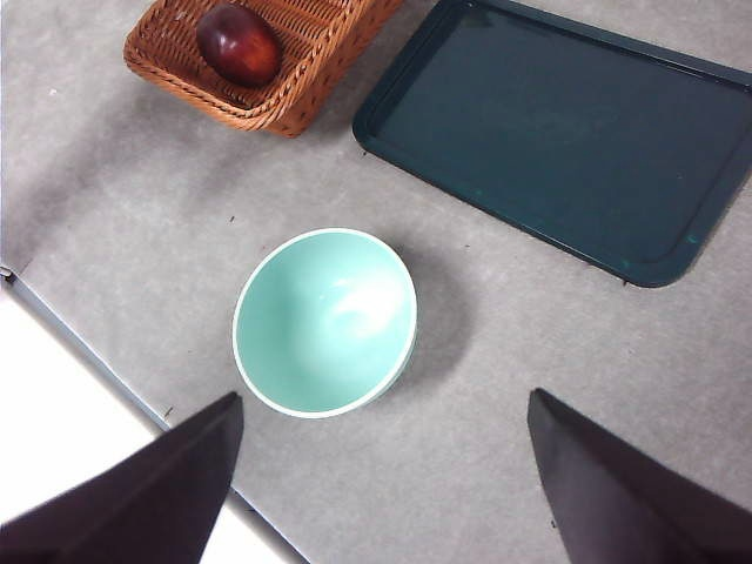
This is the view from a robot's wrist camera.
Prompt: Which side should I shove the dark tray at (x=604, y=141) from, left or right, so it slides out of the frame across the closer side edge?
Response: left

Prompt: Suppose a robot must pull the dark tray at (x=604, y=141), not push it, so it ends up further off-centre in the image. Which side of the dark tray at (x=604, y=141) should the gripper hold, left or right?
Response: right

